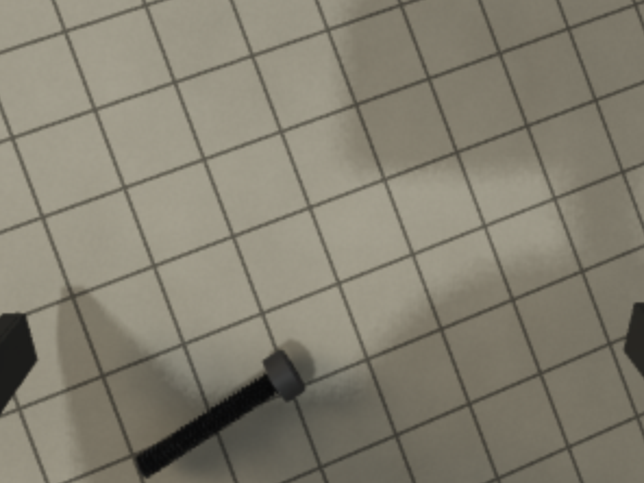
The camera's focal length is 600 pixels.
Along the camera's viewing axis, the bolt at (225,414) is 115 millimetres out.
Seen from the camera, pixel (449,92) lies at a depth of 126 millimetres.
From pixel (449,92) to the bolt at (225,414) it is 80 millimetres.
